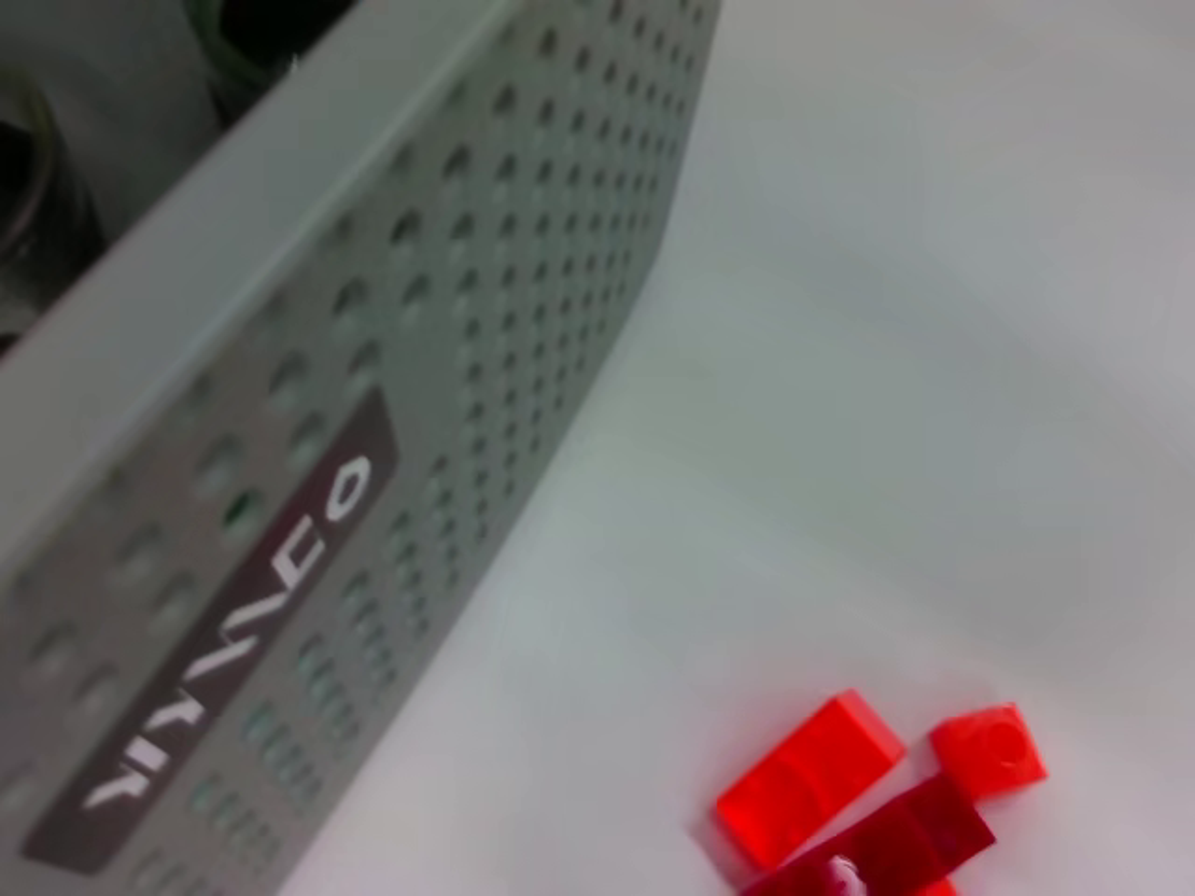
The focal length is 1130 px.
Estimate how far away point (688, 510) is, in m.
0.25
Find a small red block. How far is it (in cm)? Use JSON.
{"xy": [984, 747], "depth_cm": 22.5}
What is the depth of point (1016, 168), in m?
0.31
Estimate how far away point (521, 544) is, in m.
0.24
